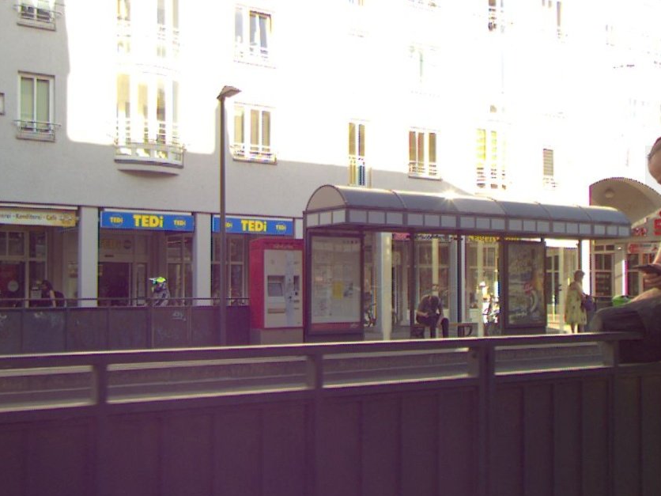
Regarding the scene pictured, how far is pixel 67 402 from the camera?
31.1 ft

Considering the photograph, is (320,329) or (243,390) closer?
(243,390)

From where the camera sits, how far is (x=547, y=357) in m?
15.3

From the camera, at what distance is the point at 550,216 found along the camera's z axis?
1670 cm

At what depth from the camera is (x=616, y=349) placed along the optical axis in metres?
3.36

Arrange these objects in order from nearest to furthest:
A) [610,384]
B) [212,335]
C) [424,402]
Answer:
[610,384] → [424,402] → [212,335]

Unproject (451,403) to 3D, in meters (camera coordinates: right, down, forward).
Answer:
(1.44, 1.82, 9.58)

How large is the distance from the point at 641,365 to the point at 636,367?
0.08ft

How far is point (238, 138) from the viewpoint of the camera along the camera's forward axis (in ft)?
74.5

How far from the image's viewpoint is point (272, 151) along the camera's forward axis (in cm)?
2303

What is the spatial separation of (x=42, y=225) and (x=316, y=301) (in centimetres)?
1080

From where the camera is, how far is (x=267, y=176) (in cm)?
2293

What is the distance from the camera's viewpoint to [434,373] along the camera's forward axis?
13.0 metres

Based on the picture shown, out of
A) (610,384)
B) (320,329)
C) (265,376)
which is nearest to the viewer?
(610,384)

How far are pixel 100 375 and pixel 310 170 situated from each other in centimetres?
1424

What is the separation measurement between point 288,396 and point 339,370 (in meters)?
2.18

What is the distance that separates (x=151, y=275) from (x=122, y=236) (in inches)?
56.8

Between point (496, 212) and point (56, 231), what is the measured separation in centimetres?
1274

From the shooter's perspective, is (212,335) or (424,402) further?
(212,335)

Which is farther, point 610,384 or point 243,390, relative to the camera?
point 243,390

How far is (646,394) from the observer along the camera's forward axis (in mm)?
3314

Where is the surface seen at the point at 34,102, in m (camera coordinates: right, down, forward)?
(-7.47, -3.53, 19.07)

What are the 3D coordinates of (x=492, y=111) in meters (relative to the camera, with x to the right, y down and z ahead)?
(5.65, -4.62, 28.31)
